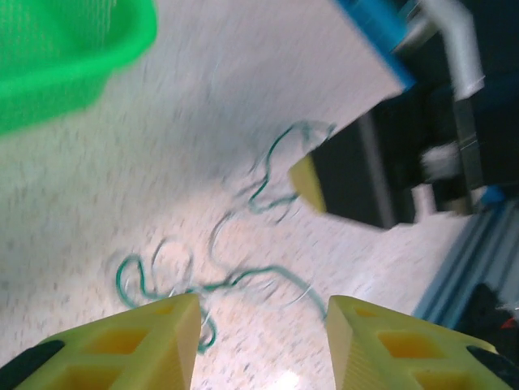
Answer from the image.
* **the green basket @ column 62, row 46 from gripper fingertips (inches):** 12.4
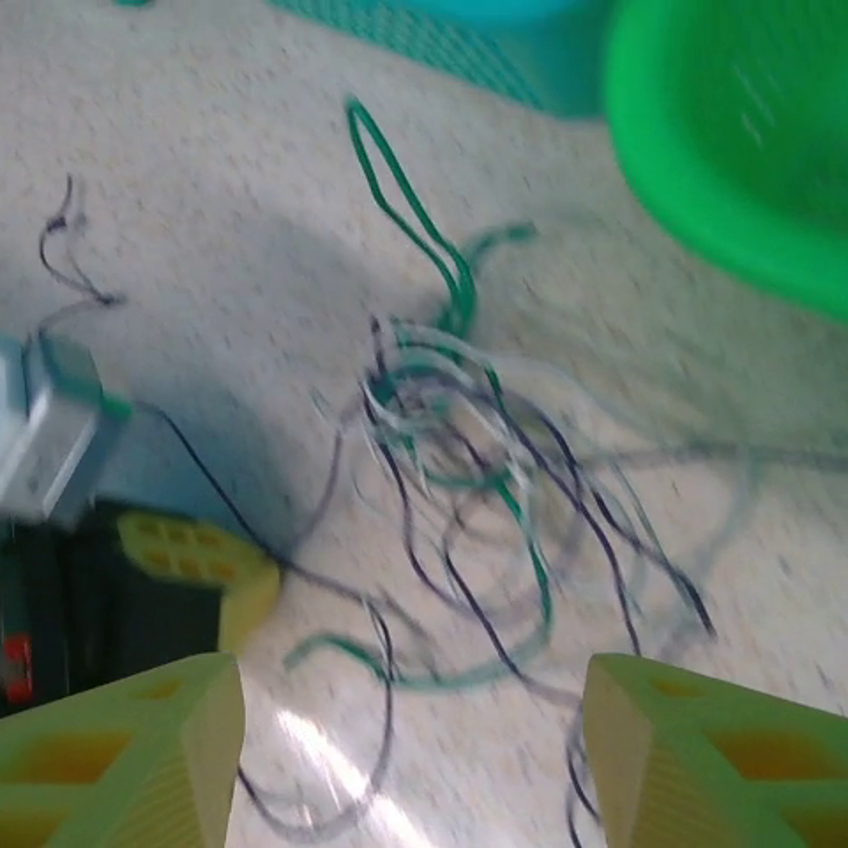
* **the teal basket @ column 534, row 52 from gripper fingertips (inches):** 7.1
